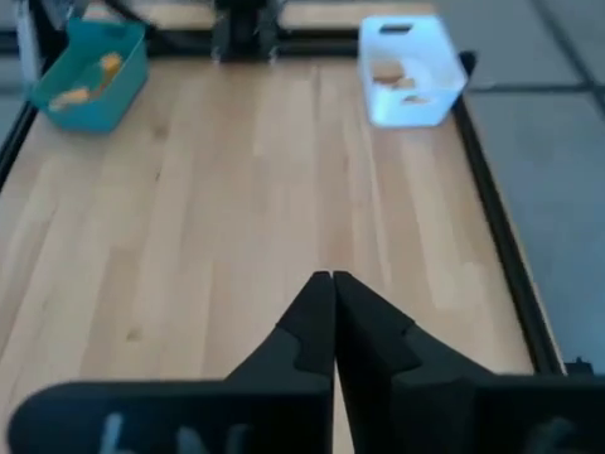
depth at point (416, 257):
56 cm
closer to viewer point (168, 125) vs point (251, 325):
point (251, 325)
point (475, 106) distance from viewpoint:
189 cm
